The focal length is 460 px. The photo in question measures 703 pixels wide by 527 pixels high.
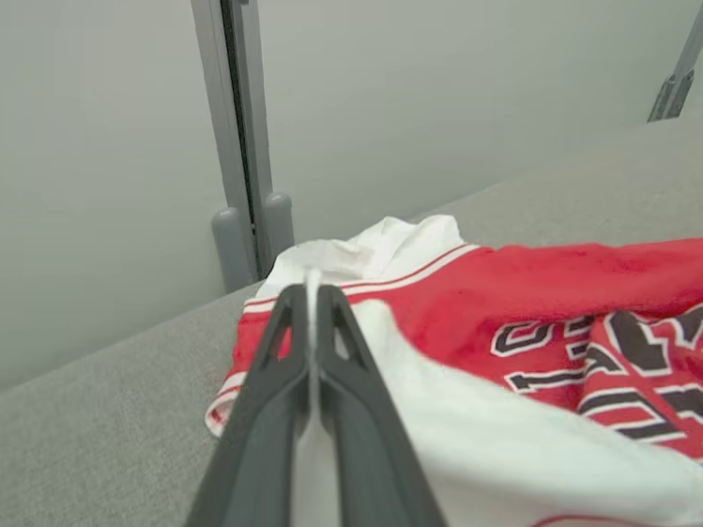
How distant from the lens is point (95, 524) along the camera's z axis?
0.568ft

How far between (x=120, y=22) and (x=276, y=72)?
0.560ft

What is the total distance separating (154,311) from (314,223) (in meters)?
0.257

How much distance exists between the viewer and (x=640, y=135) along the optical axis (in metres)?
0.531

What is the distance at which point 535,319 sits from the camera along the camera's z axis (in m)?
0.240

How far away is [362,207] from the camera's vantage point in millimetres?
710

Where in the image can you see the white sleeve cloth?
[530,471]

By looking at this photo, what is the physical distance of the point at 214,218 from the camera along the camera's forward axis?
1.833 feet

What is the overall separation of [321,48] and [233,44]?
0.107m

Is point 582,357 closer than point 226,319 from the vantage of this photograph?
Yes

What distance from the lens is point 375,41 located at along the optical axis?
54.3cm

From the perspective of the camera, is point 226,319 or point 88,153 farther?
point 88,153

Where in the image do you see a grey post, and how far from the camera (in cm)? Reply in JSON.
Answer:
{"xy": [234, 94], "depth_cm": 49.9}

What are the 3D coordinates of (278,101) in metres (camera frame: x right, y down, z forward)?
(-0.087, -0.192, 0.536)

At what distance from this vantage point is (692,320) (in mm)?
233

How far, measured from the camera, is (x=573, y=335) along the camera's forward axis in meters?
0.240

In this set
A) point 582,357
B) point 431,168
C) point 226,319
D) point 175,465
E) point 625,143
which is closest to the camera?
point 175,465

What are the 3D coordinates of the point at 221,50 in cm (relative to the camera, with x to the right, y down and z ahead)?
(-13.4, -22.2, 46.5)

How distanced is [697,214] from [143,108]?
0.518 metres
